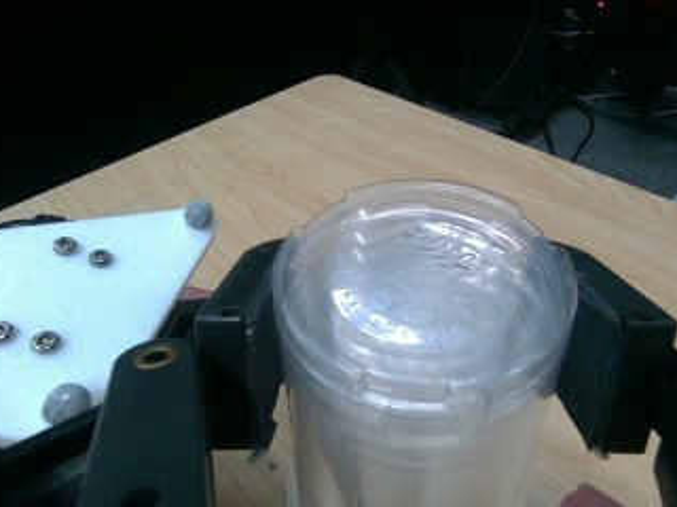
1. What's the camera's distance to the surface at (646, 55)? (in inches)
59.7 in
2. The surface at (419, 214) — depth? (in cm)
9.1 cm
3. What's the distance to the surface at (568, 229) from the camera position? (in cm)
35.3 cm
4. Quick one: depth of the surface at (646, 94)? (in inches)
58.4 in
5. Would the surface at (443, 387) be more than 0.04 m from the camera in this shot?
yes
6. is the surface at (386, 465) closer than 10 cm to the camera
yes
